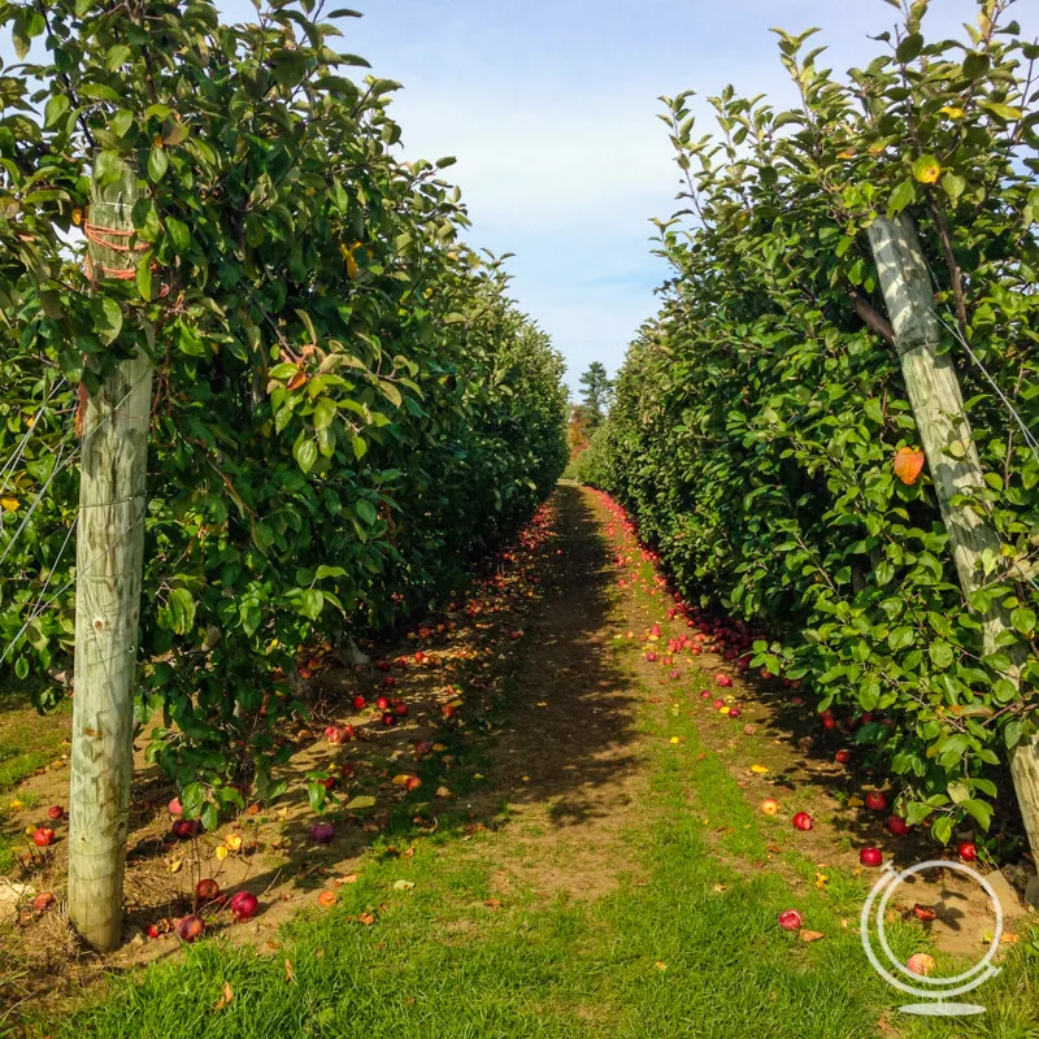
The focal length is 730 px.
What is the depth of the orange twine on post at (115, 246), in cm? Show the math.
Endpoints: (88, 249), (146, 249)
Actual size ≈ 21.1 cm
Size in the image = 146 - 88 = 58 px
Distance = focal length · actual size / size in the image = 730 · 21.1 / 58 = 265.6 cm
